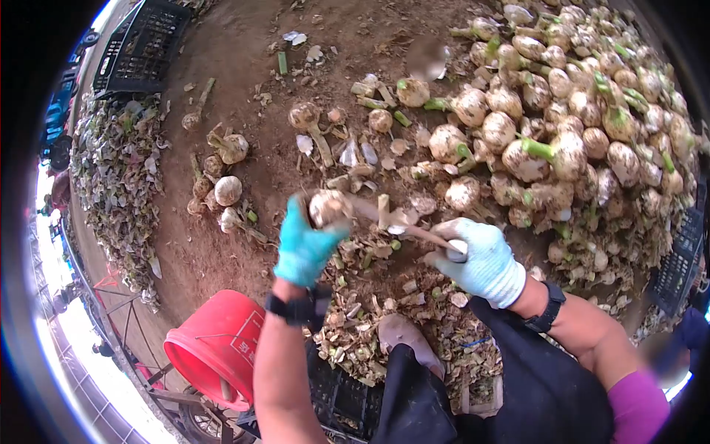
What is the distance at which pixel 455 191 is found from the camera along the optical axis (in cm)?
33.3

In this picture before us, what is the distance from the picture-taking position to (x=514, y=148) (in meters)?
0.242

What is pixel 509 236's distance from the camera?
37.7cm

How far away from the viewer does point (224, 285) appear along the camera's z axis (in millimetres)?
499

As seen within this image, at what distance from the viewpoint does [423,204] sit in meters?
0.369

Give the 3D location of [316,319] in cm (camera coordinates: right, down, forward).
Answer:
(-8.3, 12.5, 29.1)

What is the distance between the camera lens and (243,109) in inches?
14.25

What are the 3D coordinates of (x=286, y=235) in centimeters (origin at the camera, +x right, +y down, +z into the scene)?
(-10.7, 0.7, 26.0)

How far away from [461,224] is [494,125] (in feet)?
0.490

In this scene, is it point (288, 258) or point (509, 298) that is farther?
point (288, 258)

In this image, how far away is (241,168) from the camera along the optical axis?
39.6 centimetres

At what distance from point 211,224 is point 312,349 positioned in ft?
1.276

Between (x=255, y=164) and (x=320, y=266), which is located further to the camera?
(x=255, y=164)

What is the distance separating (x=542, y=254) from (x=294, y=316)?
467mm

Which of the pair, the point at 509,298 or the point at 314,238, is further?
the point at 314,238

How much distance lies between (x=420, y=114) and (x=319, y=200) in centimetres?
21.4

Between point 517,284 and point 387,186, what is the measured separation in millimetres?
256

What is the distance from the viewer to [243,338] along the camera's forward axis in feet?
1.264

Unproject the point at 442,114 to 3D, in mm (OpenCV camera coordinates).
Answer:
(109, -188, 329)

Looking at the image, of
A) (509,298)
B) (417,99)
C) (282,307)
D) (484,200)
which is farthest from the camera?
(484,200)

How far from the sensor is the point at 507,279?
0.666ft

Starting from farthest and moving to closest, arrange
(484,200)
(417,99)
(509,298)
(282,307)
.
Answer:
(484,200) → (417,99) → (282,307) → (509,298)

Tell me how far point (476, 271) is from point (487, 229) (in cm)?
4.6
